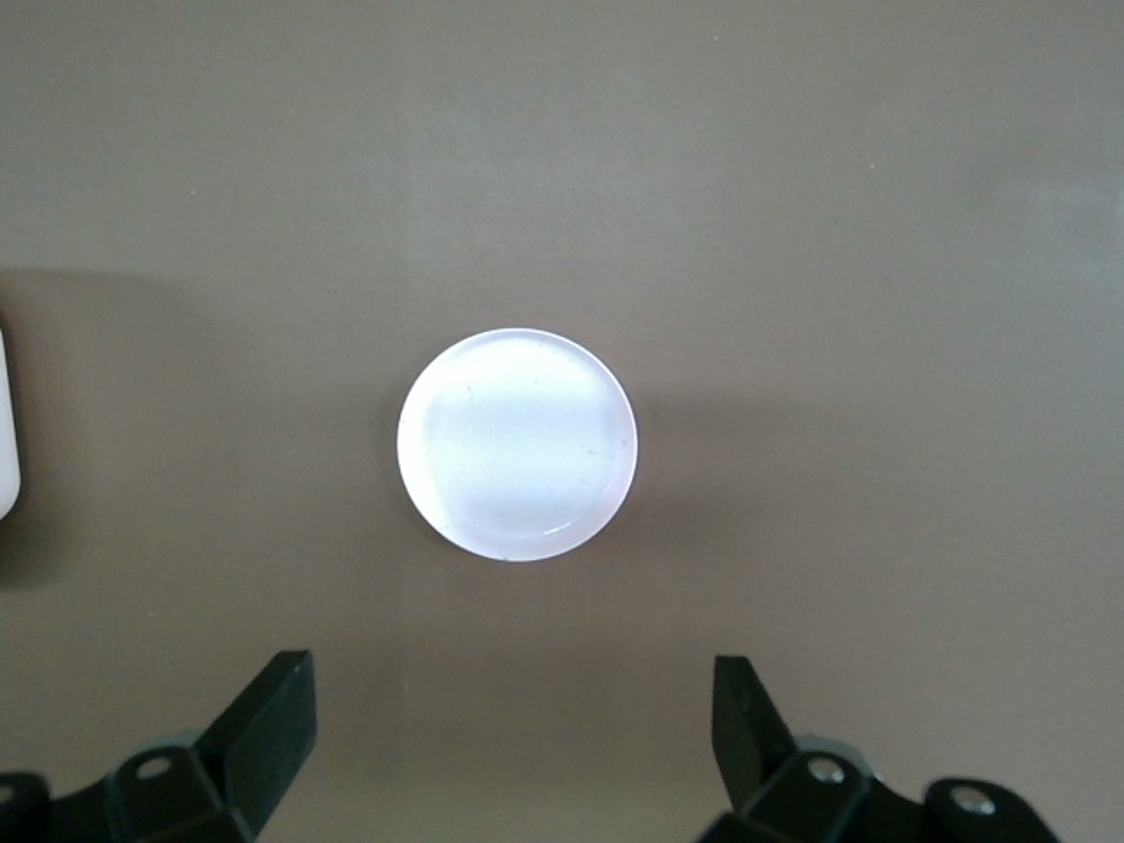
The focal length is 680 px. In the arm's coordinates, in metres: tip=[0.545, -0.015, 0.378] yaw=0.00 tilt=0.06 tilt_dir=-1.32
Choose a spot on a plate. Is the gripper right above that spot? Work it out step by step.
Plate: pixel (517, 425)
Going straight down, the gripper lands at: (541, 418)
Gap right in the picture ≈ -0.019 m
Gap up in the picture ≈ -0.006 m
Picture right, in the arm's axes = (cos(yaw), sin(yaw)) = (cos(0.00), sin(0.00)) = (1.000, 0.000)
Picture up, in the arm's axes = (-sin(yaw), cos(yaw)) = (0.000, 1.000)
Move = gap right × picture right + gap up × picture up = -0.019 × (1.000, 0.000) + (-0.006) × (0.000, 1.000) = (-0.019, -0.006) m
Goal = tip + move = (0.545, -0.015) + (-0.019, -0.006) = (0.526, -0.021) m
Distance to move = √((-0.019)² + (-0.006)²) = 0.01992 m
Lined up (within 0.02 m)? 0.01992 < 0.02, so yes
